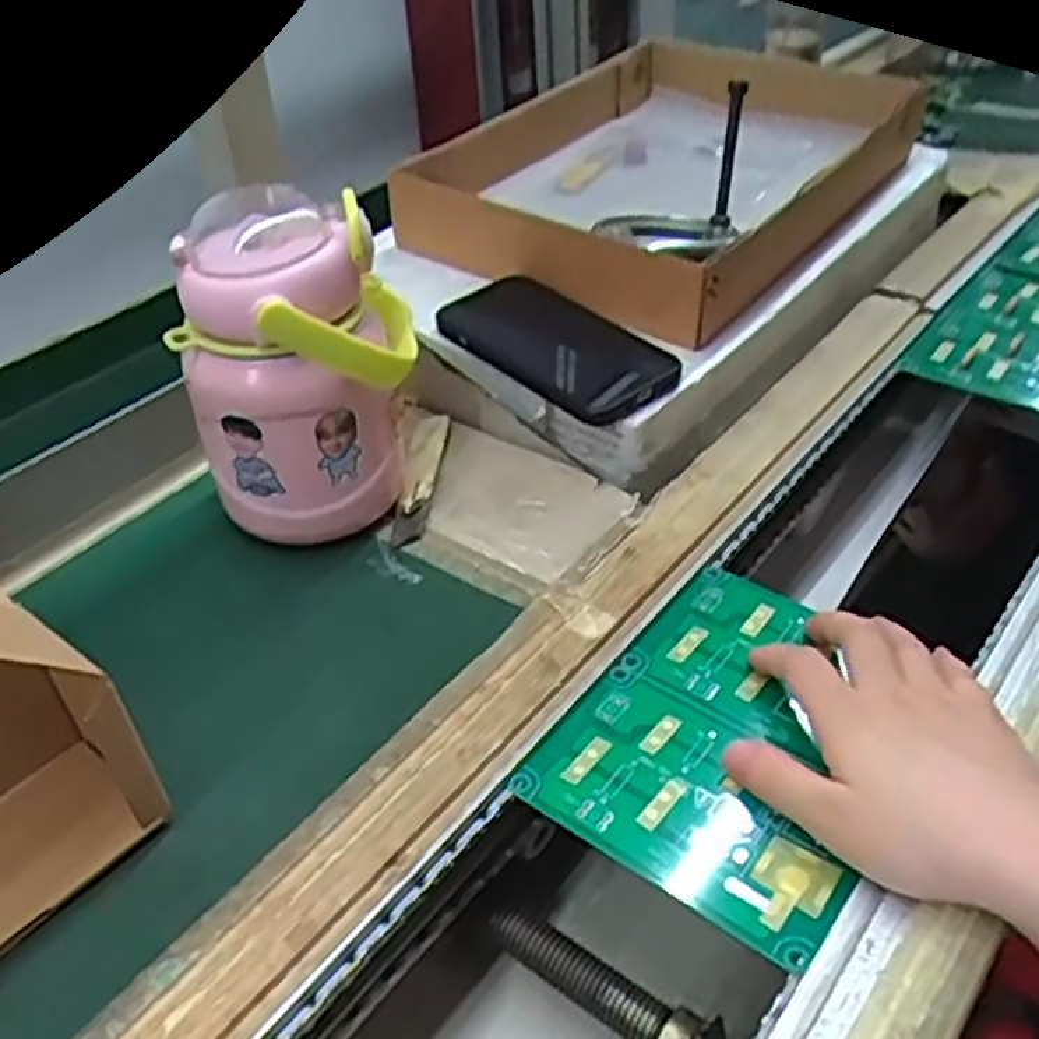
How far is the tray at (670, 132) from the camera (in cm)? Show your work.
Endpoints: (398, 247), (926, 92)
Real size ≈ 40.0 cm
Apparent size = sqrt((926 - 398)^2 + (247 - 92)^2) = 550 px
Focal length ≈ 1020 px
Distance from the camera = focal length * real size / apparent size = 1020 * 40.0 / 550 = 74.2 cm
